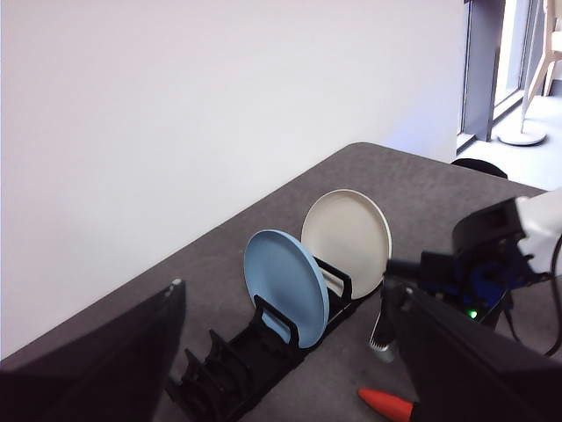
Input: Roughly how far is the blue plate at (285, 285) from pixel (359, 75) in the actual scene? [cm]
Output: 77.6 centimeters
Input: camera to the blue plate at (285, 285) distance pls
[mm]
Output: 686 millimeters
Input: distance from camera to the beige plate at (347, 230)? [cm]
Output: 76.3 centimeters
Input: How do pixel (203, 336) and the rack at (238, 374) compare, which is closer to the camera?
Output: The rack at (238, 374)
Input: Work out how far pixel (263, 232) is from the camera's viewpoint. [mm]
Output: 670 millimeters
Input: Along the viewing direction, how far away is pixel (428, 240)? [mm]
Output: 854 millimeters
